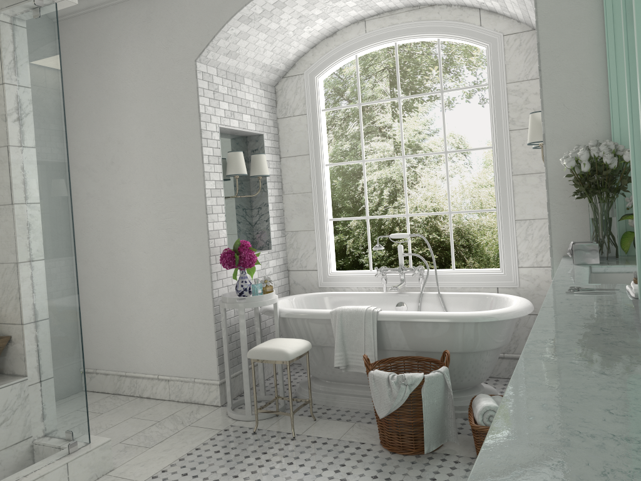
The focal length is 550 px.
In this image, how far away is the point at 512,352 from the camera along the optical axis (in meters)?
4.57

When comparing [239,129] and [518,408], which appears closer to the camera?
[518,408]

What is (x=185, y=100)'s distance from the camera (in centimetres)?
443

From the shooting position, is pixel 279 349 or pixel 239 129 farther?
pixel 239 129

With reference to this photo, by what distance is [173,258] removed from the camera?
4.56m

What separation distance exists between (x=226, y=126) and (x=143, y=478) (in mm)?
2704

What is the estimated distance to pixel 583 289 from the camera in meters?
2.11

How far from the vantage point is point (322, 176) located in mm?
5267

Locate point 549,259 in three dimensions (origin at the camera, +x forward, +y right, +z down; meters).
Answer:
(4.42, 1.82, 0.34)

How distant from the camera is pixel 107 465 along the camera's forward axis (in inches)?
133

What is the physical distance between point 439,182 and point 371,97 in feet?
6.78

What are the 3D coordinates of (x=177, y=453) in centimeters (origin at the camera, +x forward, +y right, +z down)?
(360, -93, 153)

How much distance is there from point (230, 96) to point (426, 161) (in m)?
5.88

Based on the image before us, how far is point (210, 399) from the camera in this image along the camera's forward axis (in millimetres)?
4458

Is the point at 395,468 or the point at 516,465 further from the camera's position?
the point at 395,468

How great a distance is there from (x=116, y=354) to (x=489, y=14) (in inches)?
169

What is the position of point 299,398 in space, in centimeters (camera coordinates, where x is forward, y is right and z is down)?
(446, -17, 145)

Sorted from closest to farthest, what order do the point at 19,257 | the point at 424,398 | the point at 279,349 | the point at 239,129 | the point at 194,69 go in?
the point at 19,257
the point at 424,398
the point at 279,349
the point at 194,69
the point at 239,129

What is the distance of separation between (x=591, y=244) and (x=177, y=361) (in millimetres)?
3289

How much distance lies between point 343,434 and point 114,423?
5.89 feet

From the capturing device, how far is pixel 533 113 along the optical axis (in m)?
3.62

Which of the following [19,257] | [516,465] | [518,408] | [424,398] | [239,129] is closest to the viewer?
[516,465]

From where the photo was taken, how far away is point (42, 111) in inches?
126
